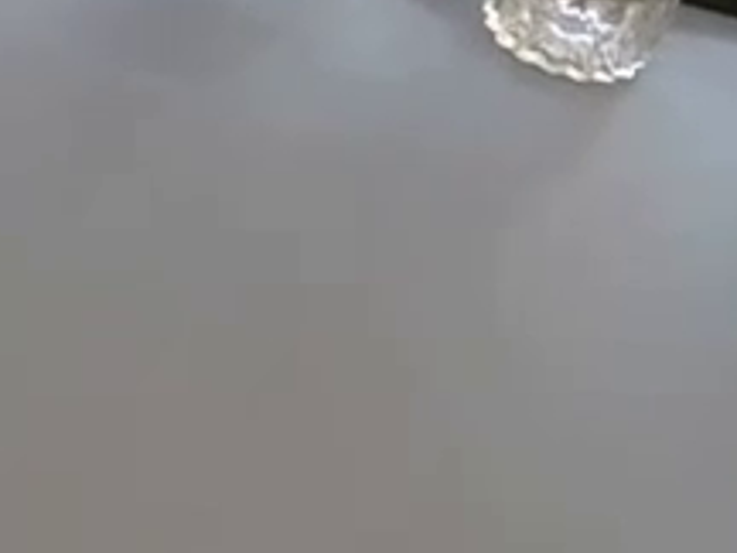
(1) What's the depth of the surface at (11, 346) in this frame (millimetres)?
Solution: Close to 268 mm.
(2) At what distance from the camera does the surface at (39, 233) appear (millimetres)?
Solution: I'd estimate 305 mm.
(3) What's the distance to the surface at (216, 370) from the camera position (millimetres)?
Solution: It's 282 mm away.
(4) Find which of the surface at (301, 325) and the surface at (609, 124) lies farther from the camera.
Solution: The farther one is the surface at (609, 124).
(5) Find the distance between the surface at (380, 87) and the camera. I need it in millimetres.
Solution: Its depth is about 420 mm.
